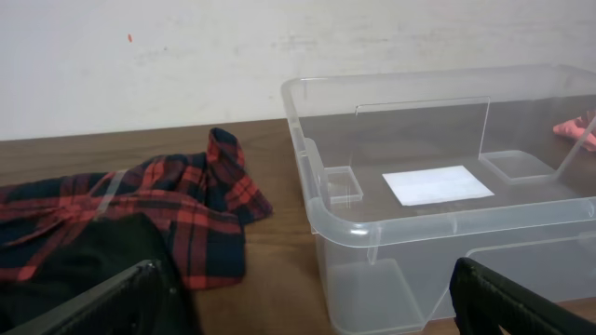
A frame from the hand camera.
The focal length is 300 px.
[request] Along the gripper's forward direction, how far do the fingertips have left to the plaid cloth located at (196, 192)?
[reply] 8.7 in forward.
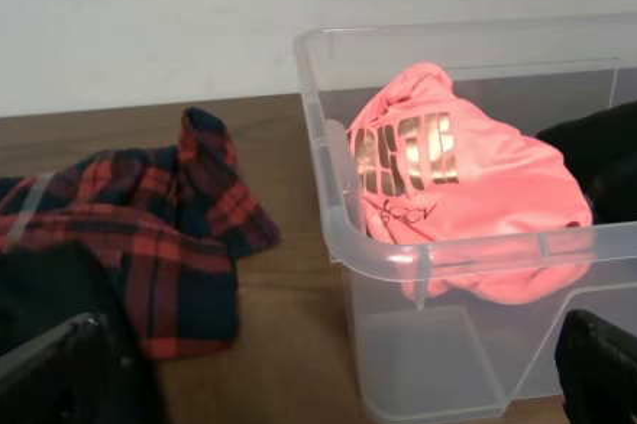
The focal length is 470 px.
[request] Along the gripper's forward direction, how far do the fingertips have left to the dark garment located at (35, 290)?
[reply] 4.9 in forward.
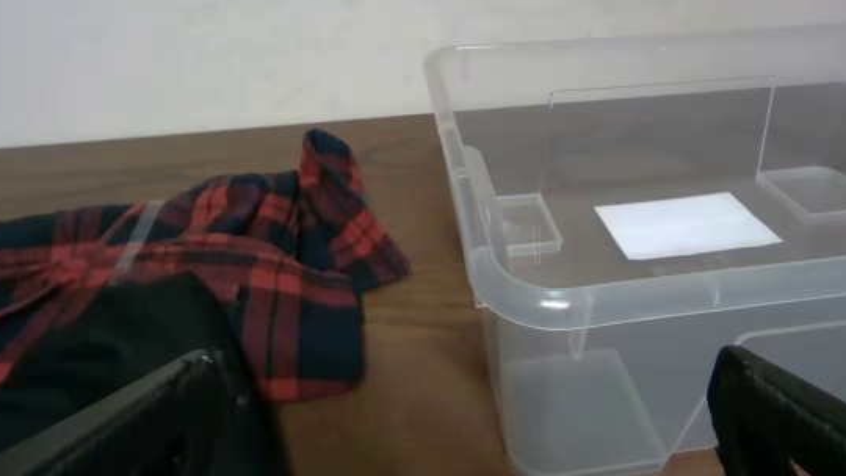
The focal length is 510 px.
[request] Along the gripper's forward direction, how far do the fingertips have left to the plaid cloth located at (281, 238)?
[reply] 8.7 in forward.
